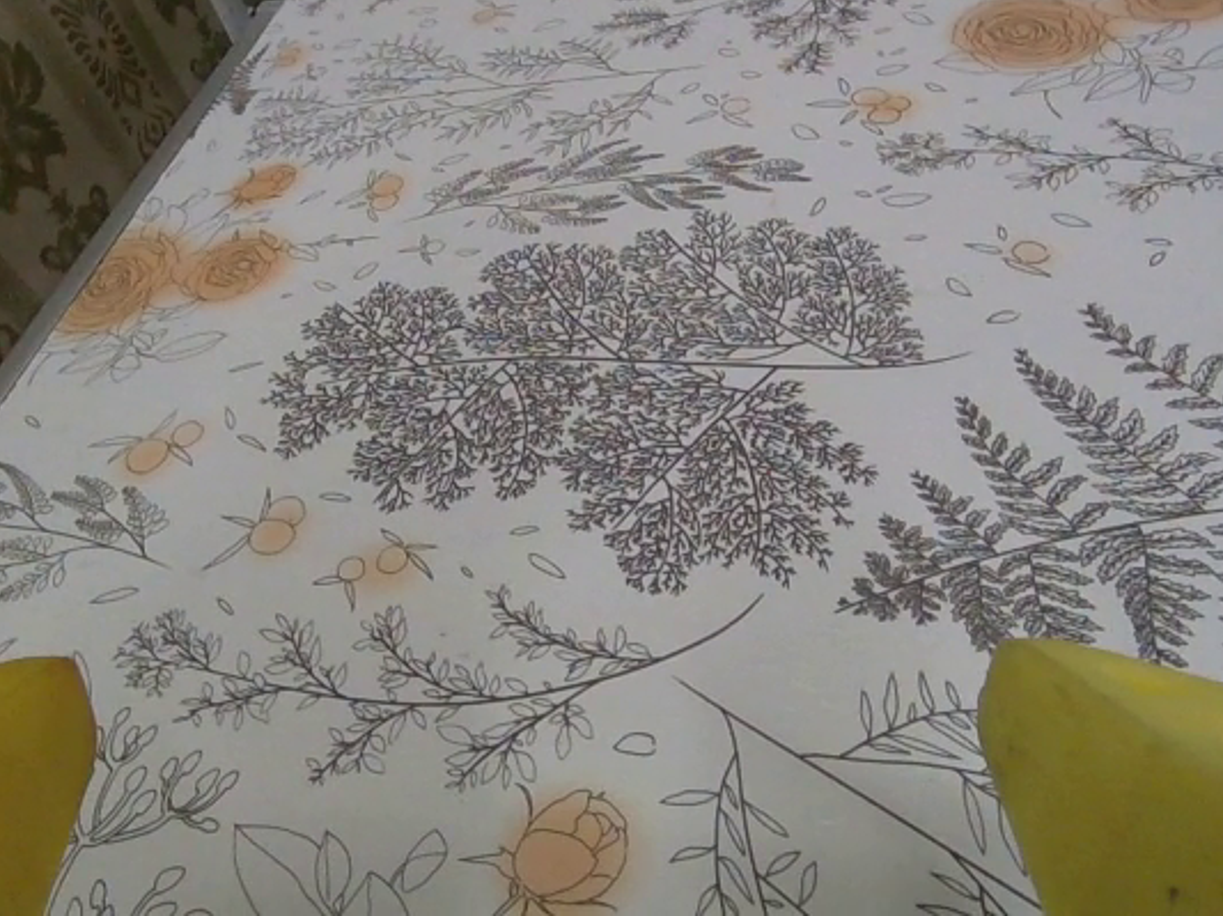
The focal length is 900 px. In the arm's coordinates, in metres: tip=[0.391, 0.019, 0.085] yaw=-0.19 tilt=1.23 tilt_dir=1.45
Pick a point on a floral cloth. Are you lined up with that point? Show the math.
Floral cloth: at (671, 320)
Where the gripper would land, going straight down: (620, 871)
Error right in the image ≈ 0.022 m
Error up in the image ≈ 0.116 m
Image right, in the arm's axes = (cos(yaw), sin(yaw)) = (cos(-0.19), sin(-0.19)) = (0.982, -0.189)
Image up, in the arm's axes = (-sin(yaw), cos(yaw)) = (0.189, 0.982)
Move = error right · image right + error up · image up = 0.022 · (0.982, -0.189) + 0.116 · (0.189, 0.982) = (0.044, 0.110) m
Goal = tip + move = (0.391, 0.019) + (0.044, 0.110) = (0.435, 0.129) m
Length of the move = √(0.044² + 0.110²) = 0.118 m
Lined up (within 0.02 m)? 0.118 ≥ 0.02, so no
